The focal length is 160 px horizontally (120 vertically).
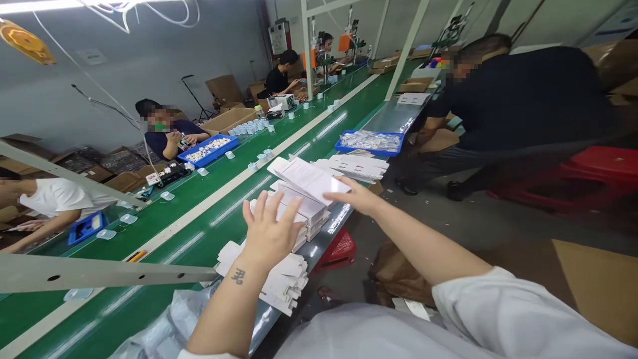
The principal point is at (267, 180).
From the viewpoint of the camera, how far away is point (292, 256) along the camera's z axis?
55.2 centimetres

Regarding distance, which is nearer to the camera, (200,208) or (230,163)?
(200,208)

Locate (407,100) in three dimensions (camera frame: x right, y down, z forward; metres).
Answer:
(1.063, -0.809, 1.191)

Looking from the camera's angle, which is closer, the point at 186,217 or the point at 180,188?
the point at 186,217

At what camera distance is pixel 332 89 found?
2.159 m

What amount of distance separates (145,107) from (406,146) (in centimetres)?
217.4

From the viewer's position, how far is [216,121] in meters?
1.753

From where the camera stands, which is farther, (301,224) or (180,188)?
(180,188)

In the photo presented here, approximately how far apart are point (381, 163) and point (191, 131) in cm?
153.8

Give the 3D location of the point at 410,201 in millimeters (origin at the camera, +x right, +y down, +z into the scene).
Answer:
(1349, 266, 1478)

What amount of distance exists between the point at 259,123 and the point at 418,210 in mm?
1815

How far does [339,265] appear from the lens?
1.054 m

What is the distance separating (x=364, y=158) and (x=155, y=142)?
1461 millimetres

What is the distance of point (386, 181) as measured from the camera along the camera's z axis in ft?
5.422

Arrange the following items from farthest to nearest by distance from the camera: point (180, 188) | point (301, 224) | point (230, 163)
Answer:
1. point (230, 163)
2. point (180, 188)
3. point (301, 224)

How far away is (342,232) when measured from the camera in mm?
883

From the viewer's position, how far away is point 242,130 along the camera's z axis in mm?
1462

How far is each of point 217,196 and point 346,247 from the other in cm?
78.8

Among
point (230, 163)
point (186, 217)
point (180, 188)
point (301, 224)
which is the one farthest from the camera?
point (230, 163)

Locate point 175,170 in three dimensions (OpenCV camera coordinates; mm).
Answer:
(-681, -97, 1164)

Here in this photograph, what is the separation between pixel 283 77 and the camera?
1.978 m

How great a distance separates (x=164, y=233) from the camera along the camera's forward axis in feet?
2.662

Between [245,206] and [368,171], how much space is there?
691 millimetres
